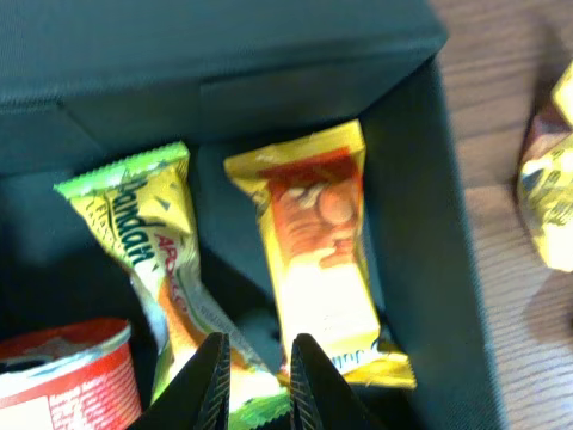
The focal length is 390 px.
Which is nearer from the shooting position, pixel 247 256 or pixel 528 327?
pixel 247 256

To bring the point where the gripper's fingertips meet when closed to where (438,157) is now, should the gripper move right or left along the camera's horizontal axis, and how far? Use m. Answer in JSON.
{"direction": "right", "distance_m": 0.057}

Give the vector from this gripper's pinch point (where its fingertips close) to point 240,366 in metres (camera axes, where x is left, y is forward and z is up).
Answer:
(0.010, 0.055, -0.025)

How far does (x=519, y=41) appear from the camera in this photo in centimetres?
22.5

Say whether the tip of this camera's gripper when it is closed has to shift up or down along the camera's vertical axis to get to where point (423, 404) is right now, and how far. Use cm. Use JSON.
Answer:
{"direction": "down", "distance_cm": 4.8}

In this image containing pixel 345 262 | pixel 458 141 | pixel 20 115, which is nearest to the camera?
pixel 20 115

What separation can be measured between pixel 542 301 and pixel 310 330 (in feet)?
0.47

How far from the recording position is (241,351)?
15.4cm

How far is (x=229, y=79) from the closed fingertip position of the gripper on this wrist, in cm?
7.6

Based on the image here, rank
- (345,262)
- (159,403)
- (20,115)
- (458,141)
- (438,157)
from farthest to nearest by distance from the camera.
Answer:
(458,141), (345,262), (438,157), (20,115), (159,403)

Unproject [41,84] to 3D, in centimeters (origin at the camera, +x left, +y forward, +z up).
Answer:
(6.4, 9.6, 3.4)

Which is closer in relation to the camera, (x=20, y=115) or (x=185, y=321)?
(x=20, y=115)

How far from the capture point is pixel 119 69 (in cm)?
10.1

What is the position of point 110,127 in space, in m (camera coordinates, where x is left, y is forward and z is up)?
(0.061, 0.129, 0.030)

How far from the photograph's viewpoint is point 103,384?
125 mm

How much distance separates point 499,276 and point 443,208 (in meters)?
0.11

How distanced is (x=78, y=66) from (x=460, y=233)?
0.399 feet

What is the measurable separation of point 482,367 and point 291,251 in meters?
0.08

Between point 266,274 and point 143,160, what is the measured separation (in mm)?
79

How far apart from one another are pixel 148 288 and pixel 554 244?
0.20m

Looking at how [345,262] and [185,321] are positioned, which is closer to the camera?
[185,321]

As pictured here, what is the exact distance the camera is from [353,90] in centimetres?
14.4

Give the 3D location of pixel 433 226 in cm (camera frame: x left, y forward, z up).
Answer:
(-5.1, 13.9, -0.4)

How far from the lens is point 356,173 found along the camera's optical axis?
0.18 m

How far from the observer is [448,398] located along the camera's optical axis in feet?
0.49

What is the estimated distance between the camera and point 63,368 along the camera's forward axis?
0.379ft

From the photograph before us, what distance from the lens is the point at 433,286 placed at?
0.479 ft
